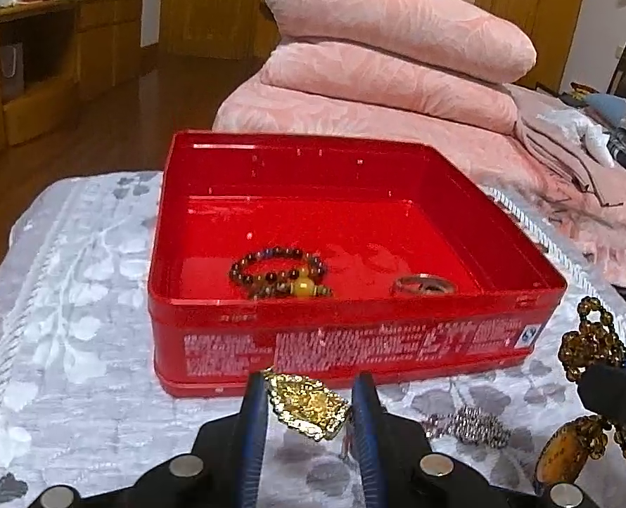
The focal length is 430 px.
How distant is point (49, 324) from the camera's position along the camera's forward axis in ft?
0.774

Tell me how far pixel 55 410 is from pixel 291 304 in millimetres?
140

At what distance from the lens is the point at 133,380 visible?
0.714 feet

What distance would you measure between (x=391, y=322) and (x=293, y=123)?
26.48 inches

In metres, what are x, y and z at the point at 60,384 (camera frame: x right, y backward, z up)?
(-0.140, -0.203, -0.071)

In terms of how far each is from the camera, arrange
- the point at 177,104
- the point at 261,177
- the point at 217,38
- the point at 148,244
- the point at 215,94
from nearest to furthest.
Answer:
the point at 148,244, the point at 261,177, the point at 177,104, the point at 215,94, the point at 217,38

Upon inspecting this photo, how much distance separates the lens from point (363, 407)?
0.100 meters

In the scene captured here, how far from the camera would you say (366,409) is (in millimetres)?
98

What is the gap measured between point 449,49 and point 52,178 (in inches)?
54.07

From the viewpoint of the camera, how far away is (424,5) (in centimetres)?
83.5

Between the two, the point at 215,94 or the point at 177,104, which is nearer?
the point at 177,104

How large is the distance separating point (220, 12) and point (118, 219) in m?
3.761

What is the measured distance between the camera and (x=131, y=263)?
11.87 inches

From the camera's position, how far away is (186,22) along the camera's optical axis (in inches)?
135.15

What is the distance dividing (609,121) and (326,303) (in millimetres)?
2172

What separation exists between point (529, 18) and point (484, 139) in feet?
9.092

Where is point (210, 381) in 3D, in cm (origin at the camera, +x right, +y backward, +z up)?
(-5.2, -21.0, -6.5)

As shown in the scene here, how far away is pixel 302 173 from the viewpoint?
403 mm

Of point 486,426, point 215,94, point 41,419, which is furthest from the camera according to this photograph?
point 215,94

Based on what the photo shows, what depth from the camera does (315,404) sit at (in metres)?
0.128

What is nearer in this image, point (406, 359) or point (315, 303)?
point (315, 303)

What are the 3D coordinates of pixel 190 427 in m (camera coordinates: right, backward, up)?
(-0.062, -0.200, -0.087)

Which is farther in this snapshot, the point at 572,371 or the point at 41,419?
the point at 41,419
